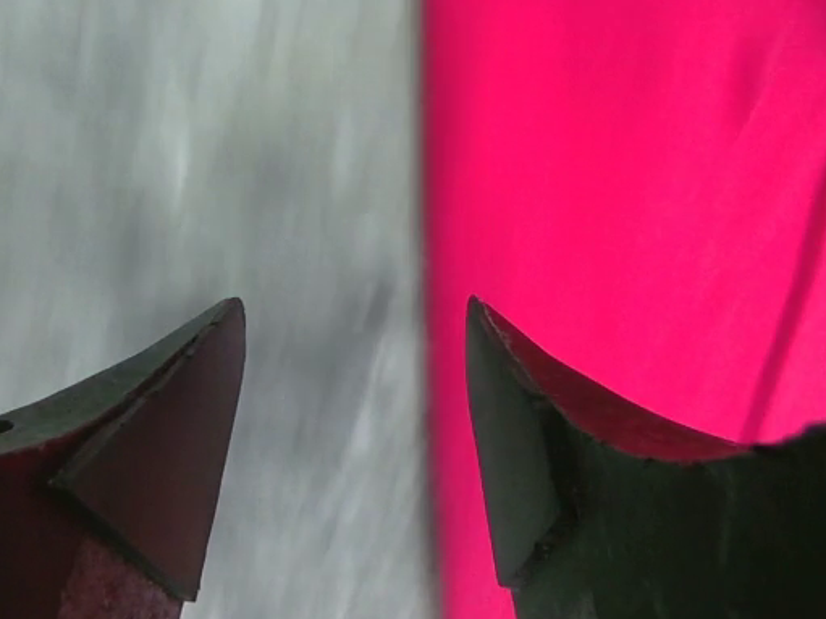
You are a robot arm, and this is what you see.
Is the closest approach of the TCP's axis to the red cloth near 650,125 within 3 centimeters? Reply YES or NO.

NO

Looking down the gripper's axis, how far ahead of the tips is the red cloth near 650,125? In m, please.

0.066 meters

